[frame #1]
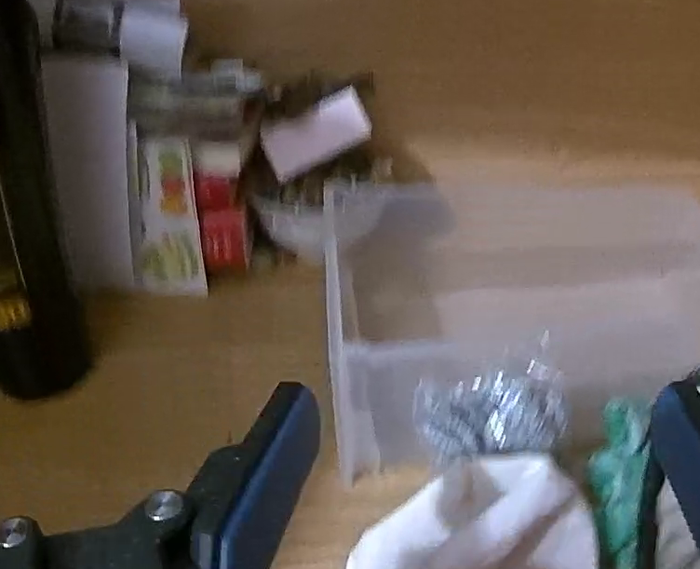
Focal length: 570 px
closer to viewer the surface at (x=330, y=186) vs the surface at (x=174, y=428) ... The surface at (x=174, y=428)
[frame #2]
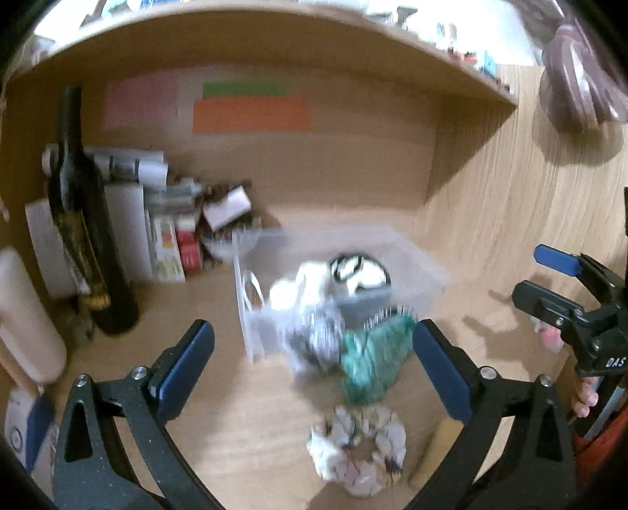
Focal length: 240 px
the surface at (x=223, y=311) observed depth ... 30.9 centimeters
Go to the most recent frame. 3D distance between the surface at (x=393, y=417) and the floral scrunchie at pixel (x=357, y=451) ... 4.7 centimeters
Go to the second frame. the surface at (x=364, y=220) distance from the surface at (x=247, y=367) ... 42.2 centimeters
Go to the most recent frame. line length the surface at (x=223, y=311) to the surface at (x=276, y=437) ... 18.5 centimeters
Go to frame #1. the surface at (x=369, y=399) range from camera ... 23.5 centimeters
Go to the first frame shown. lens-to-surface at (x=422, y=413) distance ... 22.1 centimeters
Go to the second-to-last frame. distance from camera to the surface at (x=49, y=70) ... 29.9 centimeters
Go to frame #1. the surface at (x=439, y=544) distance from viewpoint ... 14.9 centimeters
